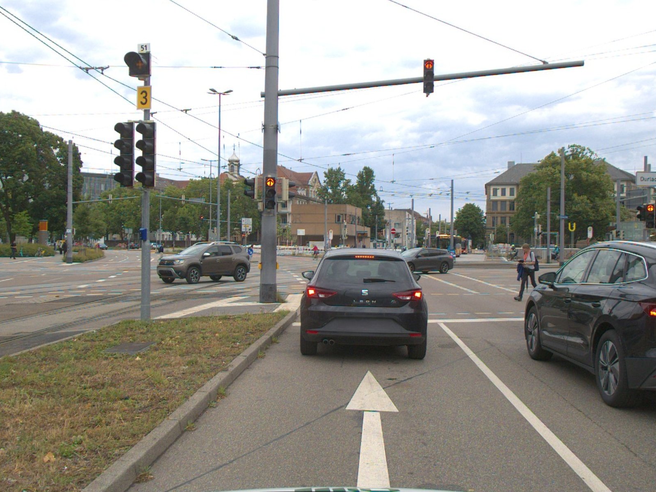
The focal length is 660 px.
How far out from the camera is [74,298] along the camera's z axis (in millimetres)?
18685

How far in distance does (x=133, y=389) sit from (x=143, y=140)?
19.9 ft

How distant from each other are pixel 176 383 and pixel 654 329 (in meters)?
4.55

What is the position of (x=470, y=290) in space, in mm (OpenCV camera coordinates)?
(5287, 1578, 24695)

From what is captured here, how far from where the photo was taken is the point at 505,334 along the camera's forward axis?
39.0 ft

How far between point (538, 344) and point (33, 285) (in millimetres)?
20547

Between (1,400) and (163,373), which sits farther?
(163,373)

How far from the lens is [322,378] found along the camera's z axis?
7.52 m

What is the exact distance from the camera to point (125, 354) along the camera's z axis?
8.35 m

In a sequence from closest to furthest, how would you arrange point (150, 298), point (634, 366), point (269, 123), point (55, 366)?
point (634, 366)
point (55, 366)
point (269, 123)
point (150, 298)

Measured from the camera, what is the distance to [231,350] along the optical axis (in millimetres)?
8650

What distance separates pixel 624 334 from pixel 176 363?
4.85 metres

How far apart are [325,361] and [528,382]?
2508 millimetres

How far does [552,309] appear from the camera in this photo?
880 centimetres

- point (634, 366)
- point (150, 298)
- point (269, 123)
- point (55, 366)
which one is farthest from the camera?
point (150, 298)

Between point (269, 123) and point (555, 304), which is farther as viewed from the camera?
point (269, 123)

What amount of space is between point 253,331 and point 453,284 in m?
18.6

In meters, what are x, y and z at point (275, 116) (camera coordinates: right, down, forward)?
(-1.38, -3.25, 17.35)

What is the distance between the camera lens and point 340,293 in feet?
27.9

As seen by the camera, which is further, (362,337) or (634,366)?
(362,337)

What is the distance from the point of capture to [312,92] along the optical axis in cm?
1754

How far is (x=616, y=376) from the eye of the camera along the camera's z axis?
22.0ft

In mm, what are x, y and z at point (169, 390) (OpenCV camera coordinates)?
(-1542, 1341, 6391)
